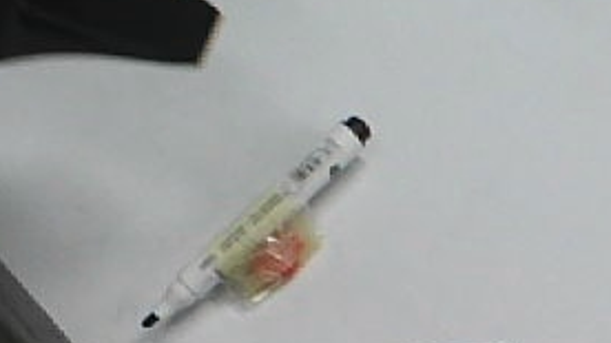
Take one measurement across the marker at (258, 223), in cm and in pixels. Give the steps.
True size ≈ 13.0 cm
Endpoints: (145, 329), (366, 124)
Size in pixels = √((366 - 145)² + (329 - 124)²) = 301 px
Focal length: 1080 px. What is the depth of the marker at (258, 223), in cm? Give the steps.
Distance = focal length × true size / size in pixels = 1080 × 13.0 / 301 = 46.6 cm
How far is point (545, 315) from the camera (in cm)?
43.0
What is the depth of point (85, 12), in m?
0.32
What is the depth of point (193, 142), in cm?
52.4
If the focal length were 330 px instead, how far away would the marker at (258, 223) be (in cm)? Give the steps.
Distance = focal length × true size / size in pixels = 330 × 13.0 / 301 = 14.3 cm
